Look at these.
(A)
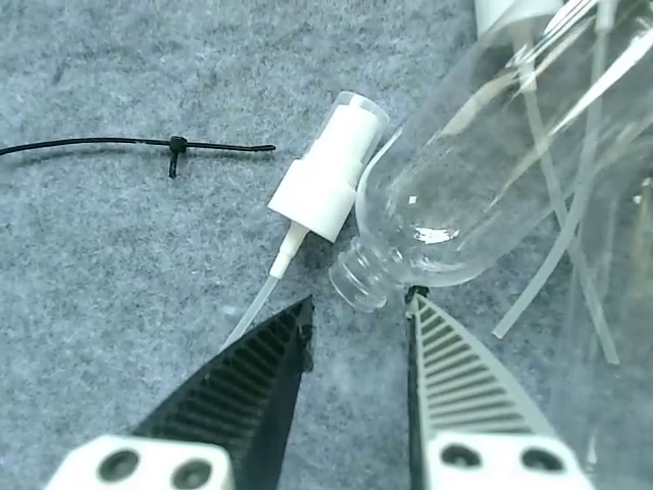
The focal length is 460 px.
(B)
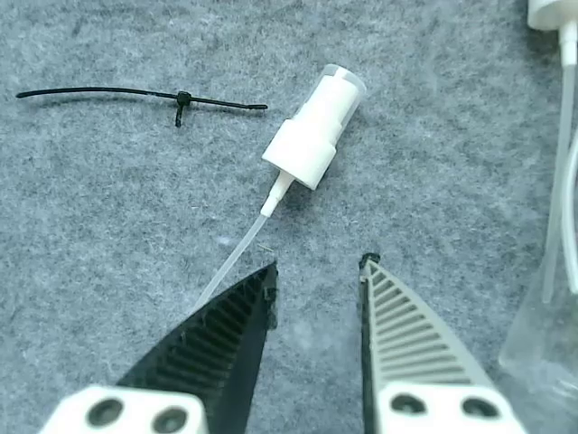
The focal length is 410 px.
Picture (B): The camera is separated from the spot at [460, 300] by fifteen centimetres.
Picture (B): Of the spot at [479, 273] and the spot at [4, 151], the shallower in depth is the spot at [479, 273].
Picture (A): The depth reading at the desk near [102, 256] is seventeen centimetres.
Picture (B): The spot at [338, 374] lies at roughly sixteen centimetres from the camera.
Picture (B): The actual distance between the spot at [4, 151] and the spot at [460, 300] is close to twenty-one centimetres.
